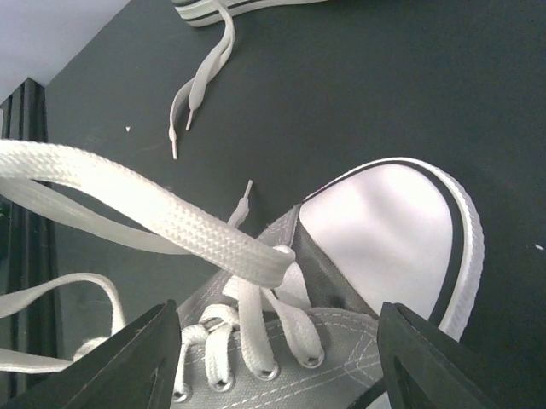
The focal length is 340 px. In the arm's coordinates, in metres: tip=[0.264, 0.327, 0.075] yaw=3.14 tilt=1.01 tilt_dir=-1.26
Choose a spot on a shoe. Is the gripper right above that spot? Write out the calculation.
Shoe: at (279, 330)
Going straight down, the gripper lands at: (302, 329)
Error right in the picture ≈ -0.008 m
Error up in the picture ≈ 0.000 m
Picture right, in the arm's axes = (cos(yaw), sin(yaw)) = (cos(3.14), sin(3.14)) = (-1.000, 0.002)
Picture up, in the arm's axes = (-sin(yaw), cos(yaw)) = (-0.002, -1.000)
Move = error right · picture right + error up · picture up = -0.008 · (-1.000, 0.002) + 0.000 · (-0.002, -1.000) = (0.008, 0.000) m
New position = tip + move = (0.264, 0.327) + (0.008, 0.000) = (0.272, 0.327) m
Distance to move = √(0.008² + 0.000²) = 0.008 m
Lined up (within 0.02 m)? 0.008 < 0.02, so yes
